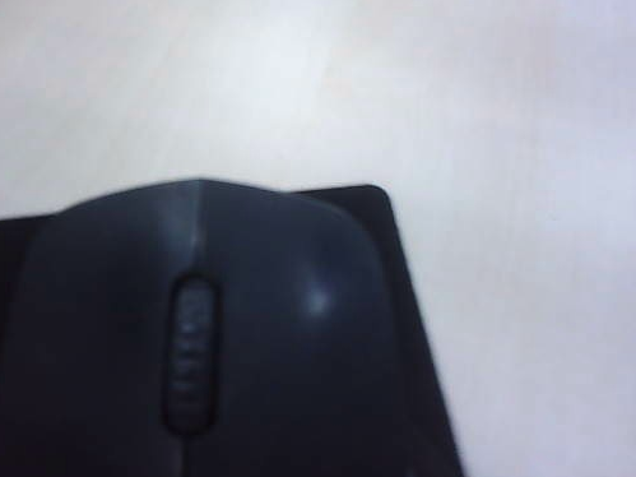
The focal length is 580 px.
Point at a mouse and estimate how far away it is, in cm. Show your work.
Location: (200, 325)
Edges: (7, 332), (395, 332)
Apparent size = 395 − 7 = 388 px
Actual size ≈ 5.4 cm
Depth = focal length × actual size / apparent size = 580 × 5.4 / 388 = 8.1 cm
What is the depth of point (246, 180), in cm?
22.2
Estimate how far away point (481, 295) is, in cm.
19.3
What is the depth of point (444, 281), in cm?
19.7
